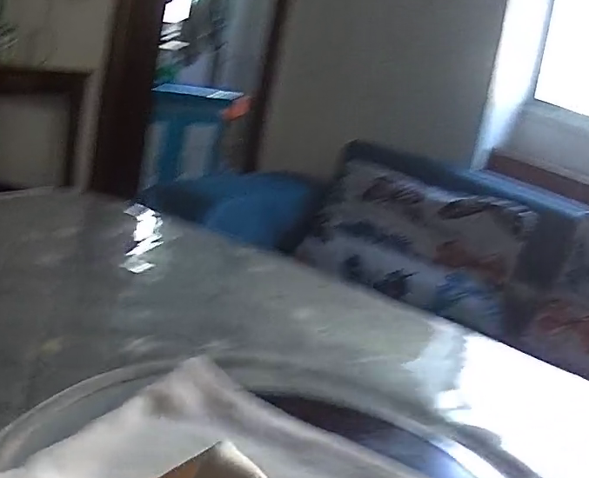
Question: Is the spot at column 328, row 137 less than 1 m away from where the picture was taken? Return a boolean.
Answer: False

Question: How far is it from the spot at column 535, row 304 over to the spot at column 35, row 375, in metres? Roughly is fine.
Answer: 1.64 m

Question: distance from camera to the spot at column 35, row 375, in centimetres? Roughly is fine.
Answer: 36 cm

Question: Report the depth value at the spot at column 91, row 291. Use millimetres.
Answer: 507 mm

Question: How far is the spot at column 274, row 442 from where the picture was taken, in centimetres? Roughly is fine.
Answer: 34 cm

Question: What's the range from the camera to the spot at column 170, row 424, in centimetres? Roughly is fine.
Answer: 34 cm

